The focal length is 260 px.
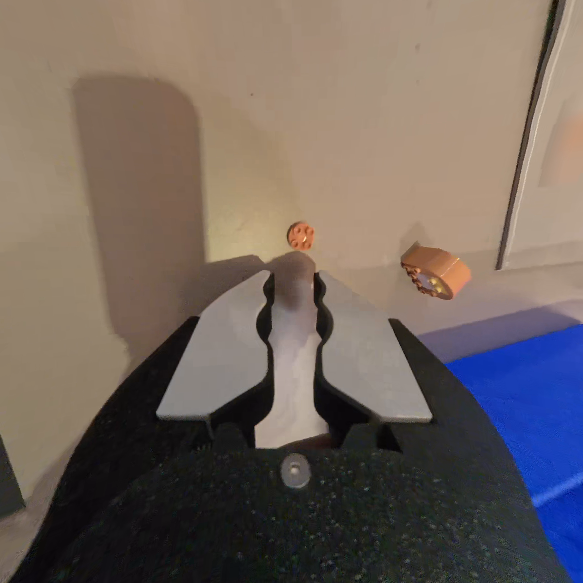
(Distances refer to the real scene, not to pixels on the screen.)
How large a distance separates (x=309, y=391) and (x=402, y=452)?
0.431 feet

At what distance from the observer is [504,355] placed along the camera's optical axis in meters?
0.210

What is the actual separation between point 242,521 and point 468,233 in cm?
21.3

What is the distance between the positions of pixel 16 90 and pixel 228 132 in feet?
0.265

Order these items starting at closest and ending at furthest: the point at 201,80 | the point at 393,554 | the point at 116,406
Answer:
the point at 393,554, the point at 116,406, the point at 201,80

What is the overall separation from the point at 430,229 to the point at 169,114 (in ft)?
0.542

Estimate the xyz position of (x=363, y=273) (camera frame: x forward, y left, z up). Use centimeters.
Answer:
(16.9, -4.8, 1.2)

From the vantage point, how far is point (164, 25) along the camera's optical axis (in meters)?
0.110

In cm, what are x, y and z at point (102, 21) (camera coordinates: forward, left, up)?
(10.5, 7.5, 10.7)

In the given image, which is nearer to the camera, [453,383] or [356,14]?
[453,383]

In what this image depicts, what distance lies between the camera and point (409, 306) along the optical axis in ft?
0.615

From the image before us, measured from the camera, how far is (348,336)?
8.6 centimetres

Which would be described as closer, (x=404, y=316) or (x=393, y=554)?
(x=393, y=554)

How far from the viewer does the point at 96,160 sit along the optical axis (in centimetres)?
11.6

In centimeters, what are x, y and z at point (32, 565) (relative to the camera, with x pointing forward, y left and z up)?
(4.2, 4.1, -4.4)

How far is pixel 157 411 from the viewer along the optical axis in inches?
2.50

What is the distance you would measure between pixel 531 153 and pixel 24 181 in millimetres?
294

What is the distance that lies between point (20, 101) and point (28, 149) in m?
0.017

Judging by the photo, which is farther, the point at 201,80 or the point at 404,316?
the point at 404,316

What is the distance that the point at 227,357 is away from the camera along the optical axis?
78mm

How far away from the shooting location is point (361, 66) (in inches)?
5.36

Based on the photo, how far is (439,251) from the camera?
0.516ft

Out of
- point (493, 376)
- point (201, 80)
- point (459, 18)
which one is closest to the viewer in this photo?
point (201, 80)
